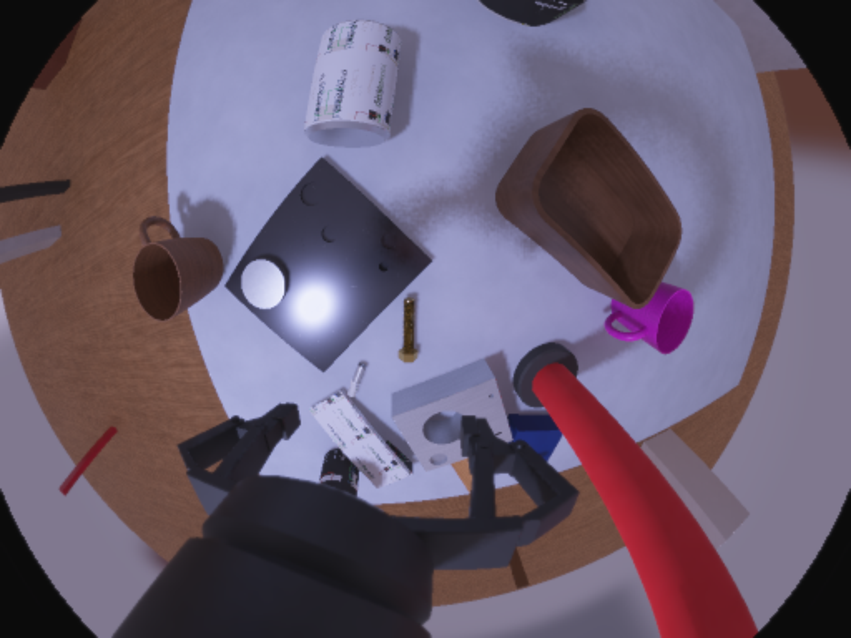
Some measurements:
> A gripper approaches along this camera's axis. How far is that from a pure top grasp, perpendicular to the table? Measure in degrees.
21
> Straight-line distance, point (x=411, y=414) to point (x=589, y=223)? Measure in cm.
29.7
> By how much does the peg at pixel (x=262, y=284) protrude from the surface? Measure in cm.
1.1
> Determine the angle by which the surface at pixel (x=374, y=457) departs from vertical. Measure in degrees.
77
